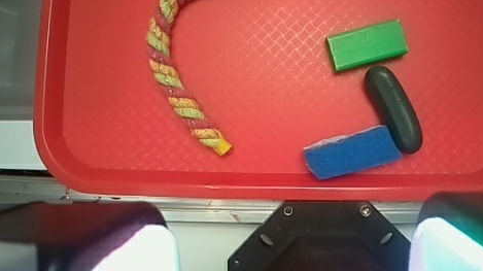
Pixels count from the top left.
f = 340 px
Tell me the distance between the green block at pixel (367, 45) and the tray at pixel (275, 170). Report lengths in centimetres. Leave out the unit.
12.5
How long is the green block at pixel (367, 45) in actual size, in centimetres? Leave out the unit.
6.2
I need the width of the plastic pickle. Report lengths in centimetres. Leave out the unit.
2.4
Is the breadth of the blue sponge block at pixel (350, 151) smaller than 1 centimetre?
no
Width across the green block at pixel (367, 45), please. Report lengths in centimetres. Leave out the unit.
2.9
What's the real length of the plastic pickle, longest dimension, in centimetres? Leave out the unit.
7.1
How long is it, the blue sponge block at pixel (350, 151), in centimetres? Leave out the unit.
6.8
